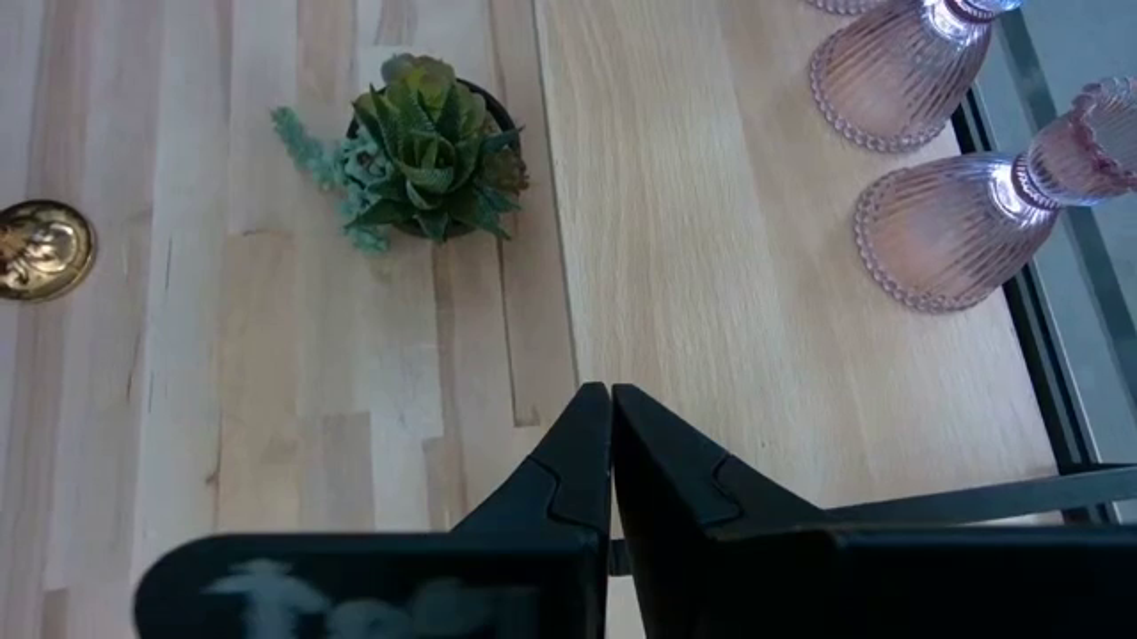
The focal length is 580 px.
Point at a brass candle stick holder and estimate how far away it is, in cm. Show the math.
Position in the image: (45, 229)
Edge pixels: (47, 201), (47, 299)
Apparent span = 299 - 201 = 98 px
Physical span ≈ 6.2 cm
Depth = focal length × physical span / apparent span = 580 × 6.2 / 98 = 36.7 cm
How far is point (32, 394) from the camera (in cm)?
33.8
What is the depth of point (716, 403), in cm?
22.7
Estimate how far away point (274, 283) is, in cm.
36.9
